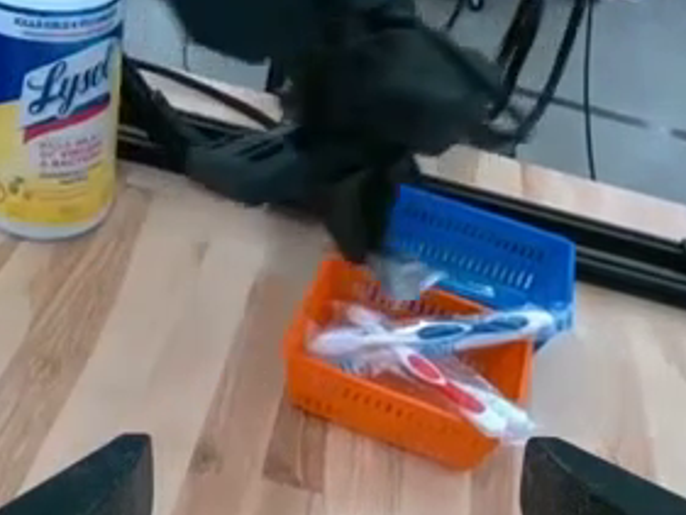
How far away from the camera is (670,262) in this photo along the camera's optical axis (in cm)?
73.9

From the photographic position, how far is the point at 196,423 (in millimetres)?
489

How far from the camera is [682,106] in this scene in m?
3.223

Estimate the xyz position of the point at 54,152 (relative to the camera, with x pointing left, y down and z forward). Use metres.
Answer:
(0.199, -0.072, 0.540)

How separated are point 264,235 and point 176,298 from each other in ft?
0.363

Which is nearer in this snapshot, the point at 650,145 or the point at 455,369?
the point at 455,369

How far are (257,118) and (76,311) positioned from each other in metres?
0.305

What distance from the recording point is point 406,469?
0.502 meters

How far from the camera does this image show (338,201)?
0.437 m

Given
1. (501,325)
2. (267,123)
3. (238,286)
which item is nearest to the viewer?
(501,325)

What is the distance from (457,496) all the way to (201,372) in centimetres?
18.4

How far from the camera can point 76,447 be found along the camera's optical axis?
454mm

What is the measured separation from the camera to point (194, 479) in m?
0.458

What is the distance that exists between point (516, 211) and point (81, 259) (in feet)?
1.276

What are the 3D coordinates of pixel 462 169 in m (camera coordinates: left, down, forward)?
(-0.113, -0.083, 0.795)

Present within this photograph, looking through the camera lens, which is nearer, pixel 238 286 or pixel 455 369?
pixel 455 369

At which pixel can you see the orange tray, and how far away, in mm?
(423, 389), 495 mm

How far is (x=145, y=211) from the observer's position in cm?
64.0
